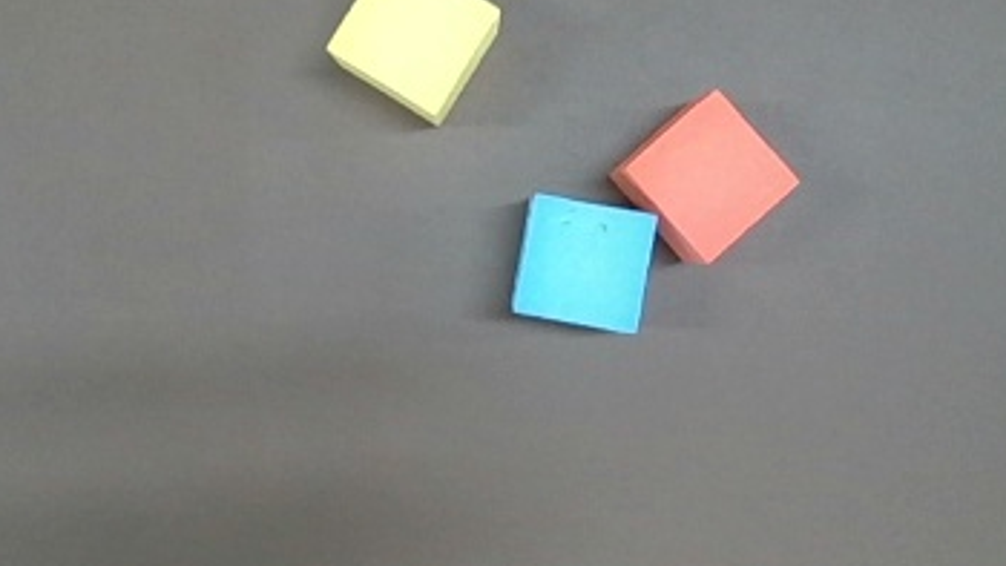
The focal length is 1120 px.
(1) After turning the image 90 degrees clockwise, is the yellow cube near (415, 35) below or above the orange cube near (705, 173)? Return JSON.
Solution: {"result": "above"}
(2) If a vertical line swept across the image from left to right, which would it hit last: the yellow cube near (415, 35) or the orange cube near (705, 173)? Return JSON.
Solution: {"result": "the orange cube"}
